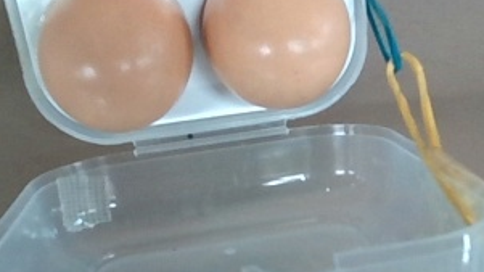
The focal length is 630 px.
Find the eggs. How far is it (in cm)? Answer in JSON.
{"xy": [114, 52], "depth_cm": 16.0}
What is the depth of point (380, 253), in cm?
13.6
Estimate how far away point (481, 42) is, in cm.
23.2
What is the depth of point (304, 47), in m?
0.164
